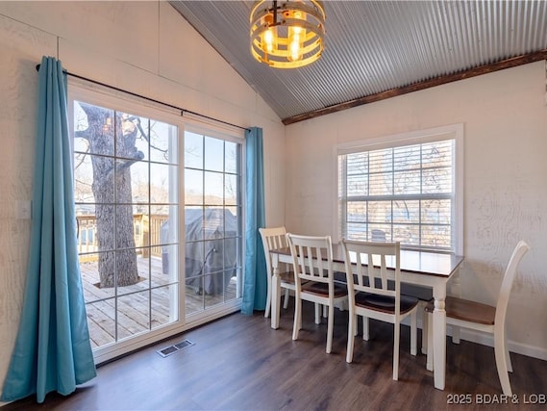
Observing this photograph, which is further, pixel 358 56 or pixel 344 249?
pixel 358 56

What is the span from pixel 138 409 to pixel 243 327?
1.25 meters

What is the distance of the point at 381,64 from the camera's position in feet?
8.87

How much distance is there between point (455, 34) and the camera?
7.39 ft

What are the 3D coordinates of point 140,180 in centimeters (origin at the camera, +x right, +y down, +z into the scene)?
(-118, -22, 247)

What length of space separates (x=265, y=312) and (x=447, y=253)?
2006 millimetres

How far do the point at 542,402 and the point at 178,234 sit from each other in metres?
2.96

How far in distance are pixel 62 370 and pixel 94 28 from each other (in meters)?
2.45

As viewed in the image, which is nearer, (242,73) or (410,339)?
(410,339)

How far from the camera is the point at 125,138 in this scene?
7.85 feet

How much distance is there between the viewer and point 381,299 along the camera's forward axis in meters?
2.26

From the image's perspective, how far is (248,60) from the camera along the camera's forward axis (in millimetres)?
3066

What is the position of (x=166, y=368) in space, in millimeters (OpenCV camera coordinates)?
(-815, 1242, 2114)

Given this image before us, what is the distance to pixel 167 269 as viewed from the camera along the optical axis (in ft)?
8.81

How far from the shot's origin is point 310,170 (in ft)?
12.3

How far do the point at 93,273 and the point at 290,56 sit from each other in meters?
2.18

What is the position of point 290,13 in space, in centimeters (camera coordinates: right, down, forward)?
(9, -104, 150)

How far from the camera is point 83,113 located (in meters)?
2.14

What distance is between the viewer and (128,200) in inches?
94.0

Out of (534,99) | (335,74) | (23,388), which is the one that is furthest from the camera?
(335,74)

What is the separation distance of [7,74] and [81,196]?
0.87 meters

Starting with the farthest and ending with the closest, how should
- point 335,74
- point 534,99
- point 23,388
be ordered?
1. point 335,74
2. point 534,99
3. point 23,388

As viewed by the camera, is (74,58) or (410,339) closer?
(74,58)
